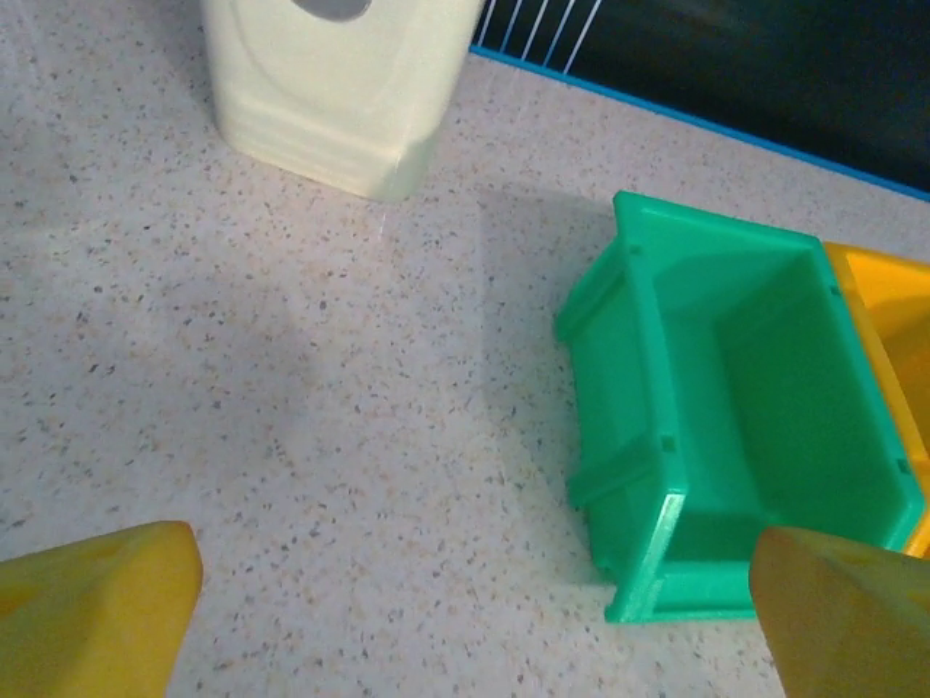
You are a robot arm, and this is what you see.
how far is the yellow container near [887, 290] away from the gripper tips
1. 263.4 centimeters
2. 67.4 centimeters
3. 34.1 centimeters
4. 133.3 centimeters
3
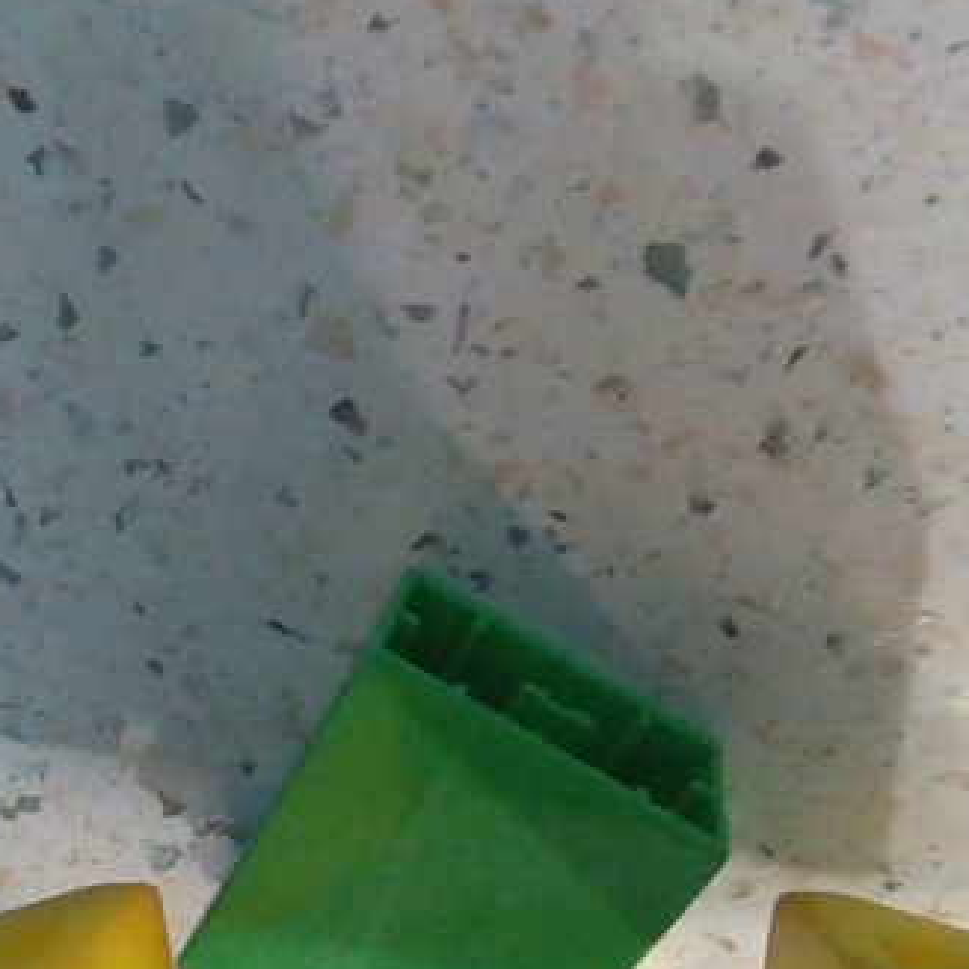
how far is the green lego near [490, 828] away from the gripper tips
1.2 centimeters.
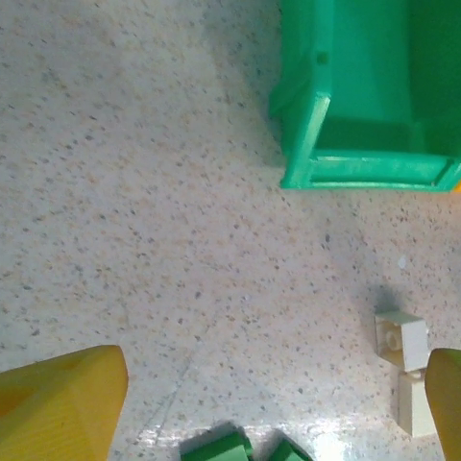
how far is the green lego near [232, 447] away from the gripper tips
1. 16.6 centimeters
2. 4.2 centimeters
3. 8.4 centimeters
1
